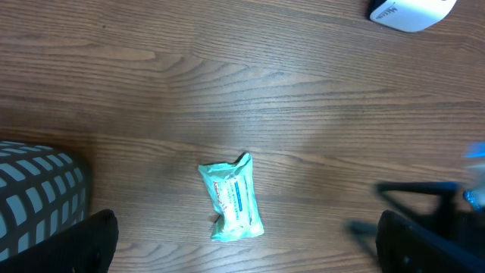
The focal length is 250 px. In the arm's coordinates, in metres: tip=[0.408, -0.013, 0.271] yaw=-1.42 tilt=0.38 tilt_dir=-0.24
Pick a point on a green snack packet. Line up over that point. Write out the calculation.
Green snack packet: pixel (228, 177)
Where the gripper would land: (214, 140)
Offset right in the picture ≈ 0.018 m
Offset up in the picture ≈ -0.051 m
Picture right, in the arm's axes = (cos(yaw), sin(yaw)) = (cos(-1.42), sin(-1.42)) = (0.150, -0.989)
Picture up, in the arm's axes = (-sin(yaw), cos(yaw)) = (0.989, 0.150)
Move = offset right * picture right + offset up * picture up = 0.018 * (0.150, -0.989) + (-0.051) * (0.989, 0.150) = (-0.048, -0.025) m
Goal = tip + move = (0.408, -0.013) + (-0.048, -0.025) = (0.360, -0.038) m
Length of the move = sqrt((-0.048)^2 + (-0.025)^2) = 0.054 m
Already lined up (within 0.02 m)? 0.054 >= 0.02, so no
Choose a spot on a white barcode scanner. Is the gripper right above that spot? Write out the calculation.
White barcode scanner: pixel (410, 15)
Where the gripper would land: (214, 140)
Offset right in the picture ≈ 0.269 m
Offset up in the picture ≈ 0.180 m
Picture right, in the arm's axes = (cos(yaw), sin(yaw)) = (cos(-1.42), sin(-1.42)) = (0.150, -0.989)
Picture up, in the arm's axes = (-sin(yaw), cos(yaw)) = (0.989, 0.150)
Move = offset right * picture right + offset up * picture up = 0.269 * (0.150, -0.989) + 0.180 * (0.989, 0.150) = (0.218, -0.239) m
Goal = tip + move = (0.408, -0.013) + (0.218, -0.239) = (0.626, -0.252) m
Length of the move = sqrt(0.218^2 + (-0.239)^2) = 0.323 m
Lined up (within 0.02 m)? 0.323 >= 0.02, so no
